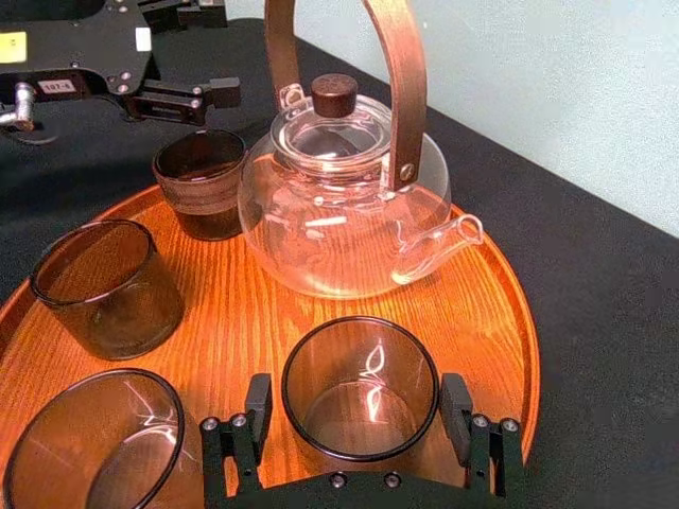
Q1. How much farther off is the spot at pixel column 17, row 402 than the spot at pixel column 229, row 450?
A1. 88 millimetres

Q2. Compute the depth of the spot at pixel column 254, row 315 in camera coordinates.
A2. 274 millimetres

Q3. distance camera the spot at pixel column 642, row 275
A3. 283 millimetres

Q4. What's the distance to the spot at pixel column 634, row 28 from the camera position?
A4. 274 millimetres

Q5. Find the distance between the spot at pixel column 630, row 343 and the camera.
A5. 249 millimetres

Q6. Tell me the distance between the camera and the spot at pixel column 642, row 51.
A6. 276 millimetres

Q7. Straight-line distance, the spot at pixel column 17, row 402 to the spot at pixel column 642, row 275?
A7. 401 millimetres

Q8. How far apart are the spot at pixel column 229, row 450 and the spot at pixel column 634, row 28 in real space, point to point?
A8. 347 millimetres

